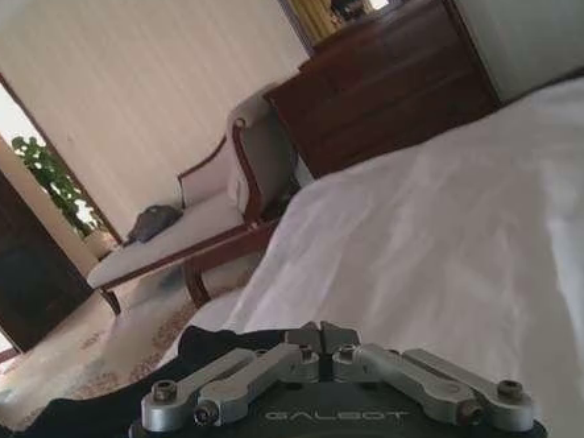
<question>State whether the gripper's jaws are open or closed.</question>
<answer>closed</answer>
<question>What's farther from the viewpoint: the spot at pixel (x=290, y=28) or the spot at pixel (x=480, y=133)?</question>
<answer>It would be the spot at pixel (x=290, y=28).</answer>
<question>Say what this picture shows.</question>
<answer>A tilted view of a bedroom with a white-covered bed, a chaise longue and a dark wooden chest of drawers, seen from above a robot gripper.</answer>
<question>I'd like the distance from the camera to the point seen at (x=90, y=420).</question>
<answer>Around 1.1 feet.</answer>
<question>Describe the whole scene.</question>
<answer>The camera looks at a tilted angle across a bed with rumpled white bedding towards a pale wall. Against the wall are a wood-framed chaise longue with a dark, crumpled item on it and a dark wooden chest of drawers, with a leafy green plant further left. A grey and black gripper marked GALBOT fills the bottom edge, with dark fabric beside it.</answer>
